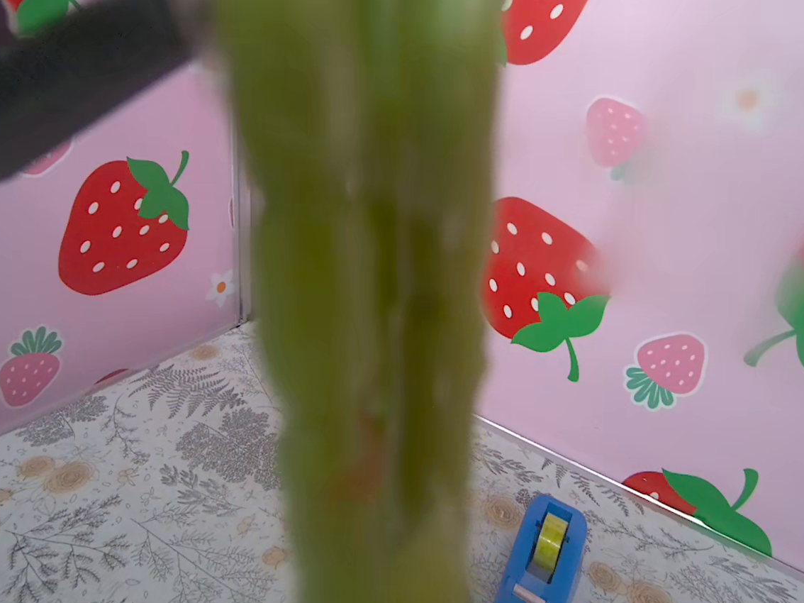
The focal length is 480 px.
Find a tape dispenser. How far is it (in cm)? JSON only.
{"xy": [540, 584], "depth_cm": 39.4}
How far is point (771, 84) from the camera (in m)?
0.43
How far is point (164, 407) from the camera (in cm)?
59.3
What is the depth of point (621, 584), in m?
0.44
